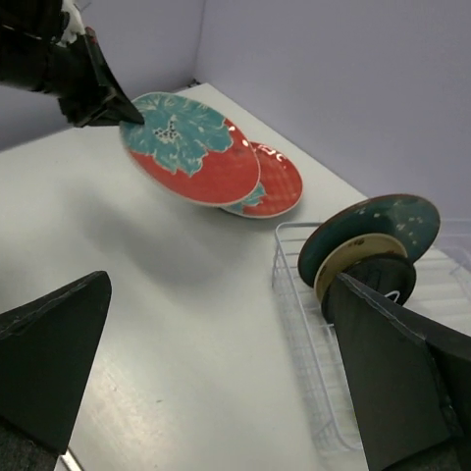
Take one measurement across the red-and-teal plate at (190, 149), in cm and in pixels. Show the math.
Actual size ≈ 18.5 cm
Edges: (145, 122), (255, 187)
Apparent size = √((255 − 145)² + (187 − 122)²) = 128 px
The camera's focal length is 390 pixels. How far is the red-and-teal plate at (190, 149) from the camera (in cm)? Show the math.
Depth = focal length × actual size / apparent size = 390 × 18.5 / 128 = 56.4 cm
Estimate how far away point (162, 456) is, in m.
0.450
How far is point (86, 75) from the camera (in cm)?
45.2
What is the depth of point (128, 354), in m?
0.519
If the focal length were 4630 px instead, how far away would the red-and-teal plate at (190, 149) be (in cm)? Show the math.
Depth = focal length × actual size / apparent size = 4630 × 18.5 / 128 = 669.2 cm
